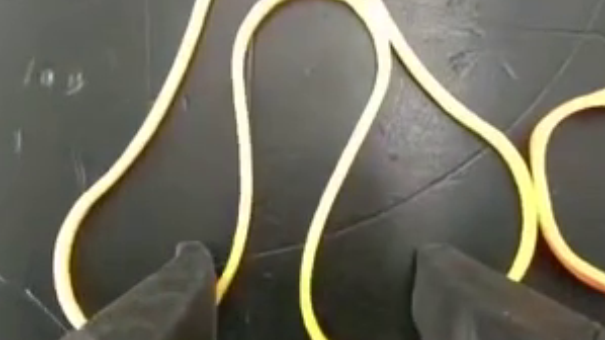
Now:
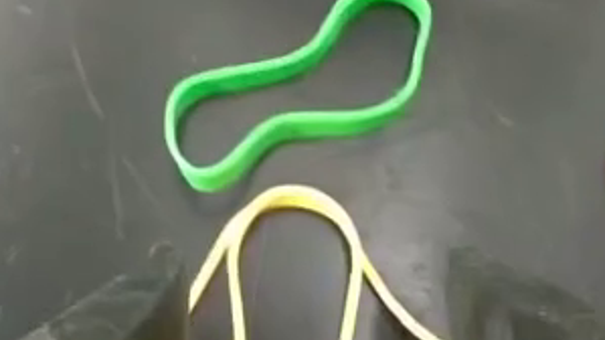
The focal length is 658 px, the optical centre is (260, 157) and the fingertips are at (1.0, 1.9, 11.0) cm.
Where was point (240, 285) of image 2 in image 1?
[238, 43]
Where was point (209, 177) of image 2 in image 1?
out of view
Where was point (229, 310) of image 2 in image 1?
[223, 74]
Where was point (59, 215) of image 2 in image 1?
out of view
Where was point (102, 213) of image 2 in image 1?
out of view
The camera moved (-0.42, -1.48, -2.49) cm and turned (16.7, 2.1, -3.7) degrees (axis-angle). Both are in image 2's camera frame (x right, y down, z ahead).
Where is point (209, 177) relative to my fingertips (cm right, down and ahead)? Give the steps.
Same point in image 1: out of view, so can't triangulate
Depth ≈ 14.4 cm
Right of the camera = (x − centre x) × depth ÷ focal length = (209 − 260) × 14.4 ÷ 658 = -1.1 cm
Down from the camera = (y − centre y) × depth ÷ focal length = (177 − 157) × 14.4 ÷ 658 = 0.4 cm
Offset = (right, down, depth) − fingertips = (-1.1, 0.4, 14.4) − (1.0, 1.9, 11.0) = (-2.1, -1.5, 3.4) cm
Would the fingertips close on that exact spot? no
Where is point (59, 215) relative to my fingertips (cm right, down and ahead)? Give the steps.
Same point in image 1: out of view, so can't triangulate
Depth ≈ 14.6 cm
Right of the camera = (x − centre x) × depth ÷ focal length = (59 − 260) × 14.6 ÷ 658 = -4.5 cm
Down from the camera = (y − centre y) × depth ÷ focal length = (215 − 157) × 14.6 ÷ 658 = 1.3 cm
Offset = (right, down, depth) − fingertips = (-4.5, 1.3, 14.6) − (1.0, 1.9, 11.0) = (-5.5, -0.6, 3.6) cm
Would the fingertips close on that exact spot? no
